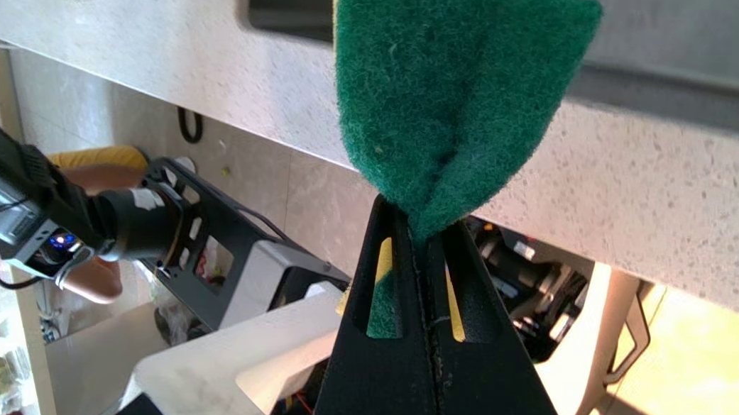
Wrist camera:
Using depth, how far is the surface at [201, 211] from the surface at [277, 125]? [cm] 18.4 cm
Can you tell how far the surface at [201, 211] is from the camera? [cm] 57.4 cm
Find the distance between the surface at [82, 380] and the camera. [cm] 180.1 cm
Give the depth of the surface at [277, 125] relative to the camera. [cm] 46.4 cm
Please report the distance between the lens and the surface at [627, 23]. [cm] 44.5 cm
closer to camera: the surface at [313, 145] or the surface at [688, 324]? the surface at [313, 145]
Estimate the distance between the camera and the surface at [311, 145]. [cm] 44.4 cm
